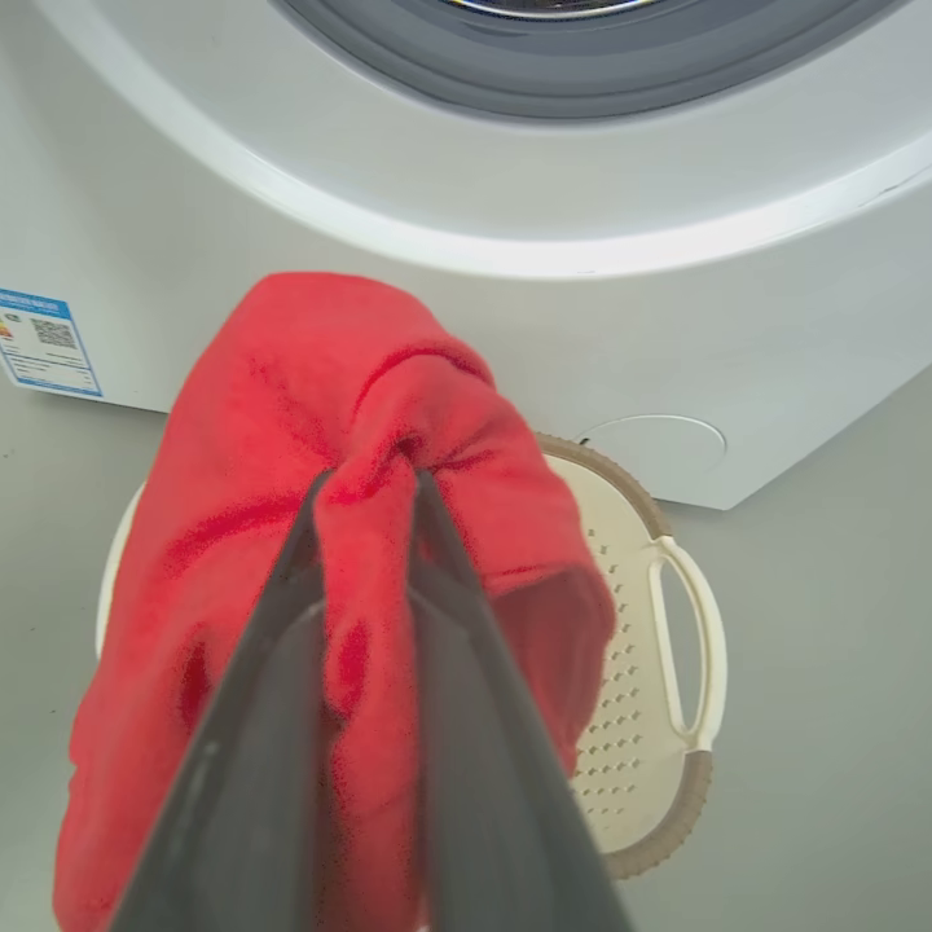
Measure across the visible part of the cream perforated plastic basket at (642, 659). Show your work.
Physical size: about 20.7 cm
Edge pixels: (626, 474), (660, 861)
Size in pixels = sqrt((660 - 626)^2 + (861 - 474)^2) = 388 px
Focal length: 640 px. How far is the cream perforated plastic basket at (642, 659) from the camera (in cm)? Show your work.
Depth = focal length * physical size / size in pixels = 640 * 20.7 / 388 = 34.1 cm
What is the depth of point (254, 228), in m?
0.35
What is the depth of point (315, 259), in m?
0.36
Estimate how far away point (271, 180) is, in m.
0.33
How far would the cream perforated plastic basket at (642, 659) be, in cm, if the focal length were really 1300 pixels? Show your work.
Depth = focal length * physical size / size in pixels = 1300 * 20.7 / 388 = 69.4 cm
